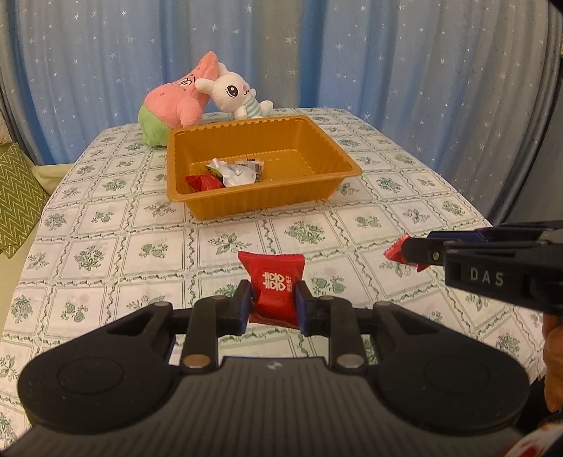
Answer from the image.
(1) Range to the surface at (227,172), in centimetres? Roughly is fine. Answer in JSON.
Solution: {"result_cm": 39}
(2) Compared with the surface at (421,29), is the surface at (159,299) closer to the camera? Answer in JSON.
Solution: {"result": true}
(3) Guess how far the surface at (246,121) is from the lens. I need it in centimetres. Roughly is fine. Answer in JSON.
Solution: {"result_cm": 46}
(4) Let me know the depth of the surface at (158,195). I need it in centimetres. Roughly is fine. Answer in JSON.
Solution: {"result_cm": 39}
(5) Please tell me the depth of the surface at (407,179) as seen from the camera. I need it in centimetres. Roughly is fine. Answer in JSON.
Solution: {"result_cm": 47}
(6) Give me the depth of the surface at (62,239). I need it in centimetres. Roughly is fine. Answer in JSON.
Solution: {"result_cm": 31}
